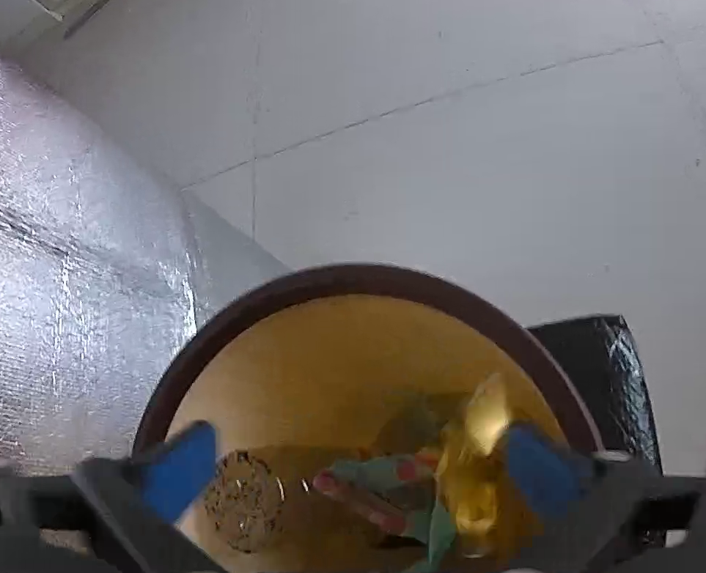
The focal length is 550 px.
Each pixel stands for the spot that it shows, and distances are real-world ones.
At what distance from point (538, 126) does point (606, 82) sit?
153 mm

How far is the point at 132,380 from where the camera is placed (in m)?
0.414

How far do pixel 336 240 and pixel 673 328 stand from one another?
55.2cm

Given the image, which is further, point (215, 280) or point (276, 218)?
point (276, 218)

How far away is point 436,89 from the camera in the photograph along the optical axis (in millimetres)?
939

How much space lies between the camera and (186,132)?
3.878ft

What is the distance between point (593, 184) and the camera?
0.772m

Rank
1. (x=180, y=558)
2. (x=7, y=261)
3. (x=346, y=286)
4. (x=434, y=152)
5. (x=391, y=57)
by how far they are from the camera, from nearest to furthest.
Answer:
(x=180, y=558) → (x=346, y=286) → (x=7, y=261) → (x=434, y=152) → (x=391, y=57)

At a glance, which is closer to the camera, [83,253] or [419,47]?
[83,253]

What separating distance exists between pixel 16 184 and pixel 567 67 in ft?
2.812

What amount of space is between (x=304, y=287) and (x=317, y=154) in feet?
2.606

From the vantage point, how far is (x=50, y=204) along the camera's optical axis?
389 mm

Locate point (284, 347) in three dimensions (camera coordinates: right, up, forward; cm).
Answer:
(-3.3, -2.9, 26.0)

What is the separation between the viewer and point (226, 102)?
3.800 ft

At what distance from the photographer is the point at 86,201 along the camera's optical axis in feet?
1.407

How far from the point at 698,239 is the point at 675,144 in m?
0.165

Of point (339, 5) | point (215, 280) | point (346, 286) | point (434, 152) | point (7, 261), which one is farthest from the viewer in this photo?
point (339, 5)

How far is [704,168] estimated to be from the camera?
2.302 ft

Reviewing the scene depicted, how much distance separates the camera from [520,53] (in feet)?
2.938

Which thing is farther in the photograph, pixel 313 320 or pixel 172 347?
pixel 172 347

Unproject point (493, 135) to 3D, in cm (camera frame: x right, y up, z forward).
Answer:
(23.2, 25.1, 86.5)

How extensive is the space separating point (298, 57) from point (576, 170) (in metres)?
0.652

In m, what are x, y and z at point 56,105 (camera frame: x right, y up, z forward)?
(-0.274, 0.168, 0.433)
